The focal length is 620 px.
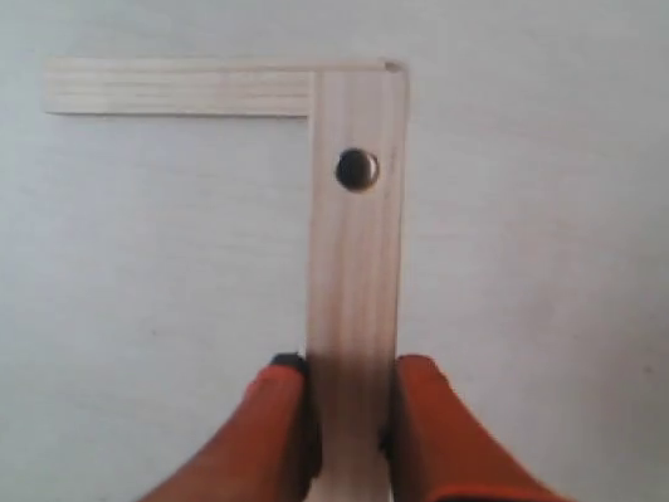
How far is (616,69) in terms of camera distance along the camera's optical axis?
187 millimetres

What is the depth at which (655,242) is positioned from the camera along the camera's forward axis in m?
0.190

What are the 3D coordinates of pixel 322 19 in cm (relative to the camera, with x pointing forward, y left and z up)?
(19.5, 0.4, 7.3)

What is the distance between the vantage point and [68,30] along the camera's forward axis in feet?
0.673

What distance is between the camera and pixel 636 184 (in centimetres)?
18.9

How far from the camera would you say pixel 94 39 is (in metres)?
0.204

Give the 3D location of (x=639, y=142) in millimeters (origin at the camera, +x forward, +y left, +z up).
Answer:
(188, -94, 33)

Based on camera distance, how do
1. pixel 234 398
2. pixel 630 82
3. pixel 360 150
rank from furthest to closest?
pixel 234 398
pixel 630 82
pixel 360 150

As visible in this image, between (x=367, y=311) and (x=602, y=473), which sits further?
(x=602, y=473)

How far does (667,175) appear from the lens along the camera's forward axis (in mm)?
188

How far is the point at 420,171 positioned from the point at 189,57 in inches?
3.24

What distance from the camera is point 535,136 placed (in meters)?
0.191

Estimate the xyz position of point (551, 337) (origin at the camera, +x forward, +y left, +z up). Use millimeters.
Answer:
(196, -69, -28)

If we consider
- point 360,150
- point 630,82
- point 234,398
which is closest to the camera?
point 360,150

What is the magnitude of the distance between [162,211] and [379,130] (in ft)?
0.409

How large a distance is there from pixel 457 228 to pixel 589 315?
49 millimetres

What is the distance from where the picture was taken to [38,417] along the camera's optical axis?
218 millimetres

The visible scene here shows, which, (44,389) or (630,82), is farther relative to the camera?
(44,389)

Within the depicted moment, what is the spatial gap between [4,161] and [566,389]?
19.8cm

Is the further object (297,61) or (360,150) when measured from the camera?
(297,61)

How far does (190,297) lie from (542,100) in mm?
130

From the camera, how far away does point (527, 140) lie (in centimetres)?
19.2

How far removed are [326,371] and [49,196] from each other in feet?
0.476
